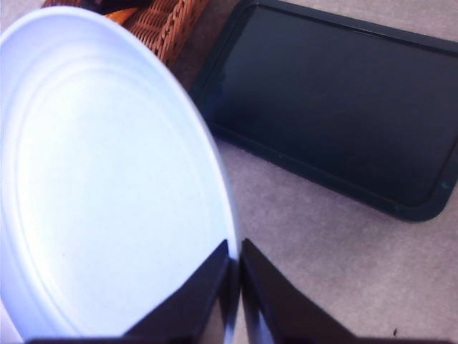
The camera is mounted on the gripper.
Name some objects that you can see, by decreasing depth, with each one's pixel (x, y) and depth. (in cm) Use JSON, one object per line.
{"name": "orange object", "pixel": [120, 16], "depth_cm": 41.1}
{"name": "brown wicker basket", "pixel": [164, 26], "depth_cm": 31.6}
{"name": "black tray", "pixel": [367, 112], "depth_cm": 29.7}

